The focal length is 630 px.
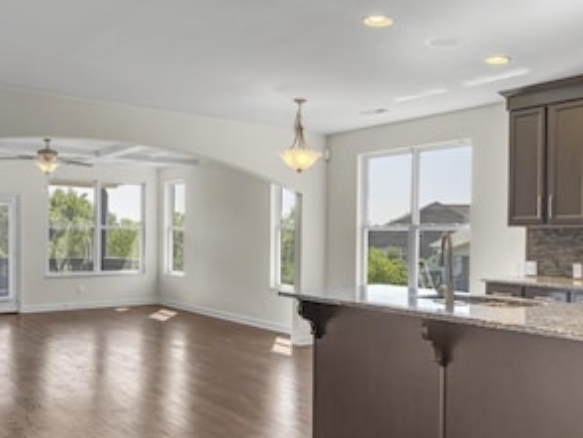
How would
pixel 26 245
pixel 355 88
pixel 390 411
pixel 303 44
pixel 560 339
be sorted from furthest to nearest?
pixel 26 245
pixel 355 88
pixel 303 44
pixel 390 411
pixel 560 339

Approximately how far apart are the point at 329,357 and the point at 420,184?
10.4ft

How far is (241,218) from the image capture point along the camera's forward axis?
9.65 metres

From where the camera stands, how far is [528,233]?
548cm

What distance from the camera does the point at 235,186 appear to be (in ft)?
32.1

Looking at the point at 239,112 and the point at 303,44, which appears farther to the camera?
the point at 239,112

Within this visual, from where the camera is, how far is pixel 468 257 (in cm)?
602

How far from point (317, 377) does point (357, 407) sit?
43 centimetres

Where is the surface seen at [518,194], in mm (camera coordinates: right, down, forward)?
(1981, -218, 5245)

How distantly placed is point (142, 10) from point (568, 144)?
3.33 metres

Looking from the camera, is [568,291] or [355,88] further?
[355,88]

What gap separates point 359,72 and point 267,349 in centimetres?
372

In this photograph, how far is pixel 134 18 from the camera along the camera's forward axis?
3.93 meters

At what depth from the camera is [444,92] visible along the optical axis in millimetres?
5418

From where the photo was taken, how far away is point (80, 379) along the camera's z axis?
6.08m

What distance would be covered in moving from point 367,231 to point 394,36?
3.56 metres

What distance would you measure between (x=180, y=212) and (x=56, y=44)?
281 inches

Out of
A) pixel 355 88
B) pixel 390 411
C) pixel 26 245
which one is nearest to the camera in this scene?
pixel 390 411

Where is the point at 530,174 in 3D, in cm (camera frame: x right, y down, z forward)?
(205, -38, 515)

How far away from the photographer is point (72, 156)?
10361 mm

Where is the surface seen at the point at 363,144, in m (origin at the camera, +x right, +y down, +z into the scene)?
(0.86, -0.87, 7.29)

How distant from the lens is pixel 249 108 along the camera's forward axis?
6.41 m

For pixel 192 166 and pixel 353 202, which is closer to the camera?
pixel 353 202
